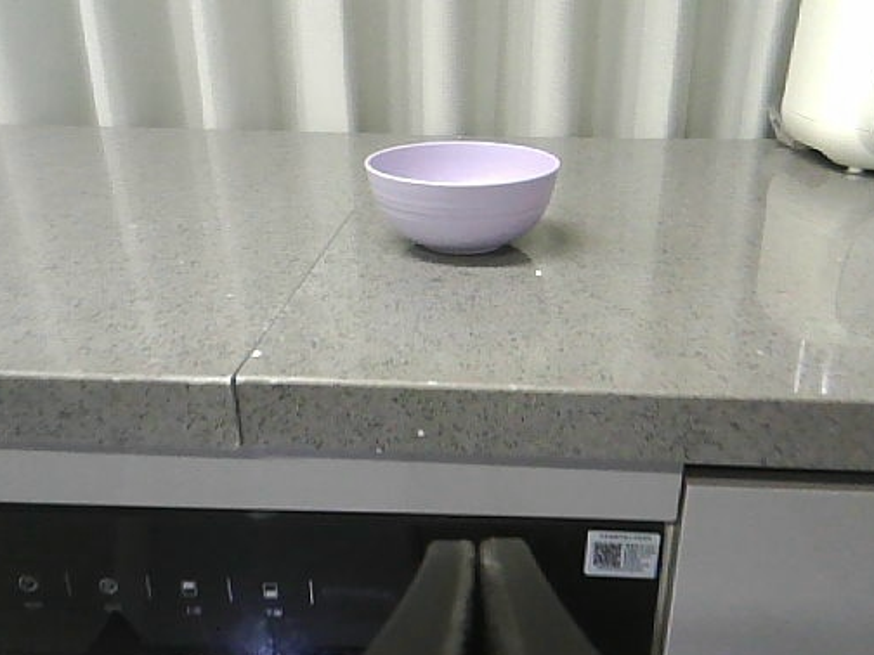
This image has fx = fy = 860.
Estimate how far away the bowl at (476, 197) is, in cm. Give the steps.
True size ~ 11.2 cm
Opposite edges: (375, 197), (548, 197)
Apparent size = 548 - 375 = 173 px
Distance from the camera = focal length * true size / apparent size = 860 * 11.2 / 173 = 55.7 cm
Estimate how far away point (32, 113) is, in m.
1.001
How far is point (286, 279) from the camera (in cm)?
53.7
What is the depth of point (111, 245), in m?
0.594
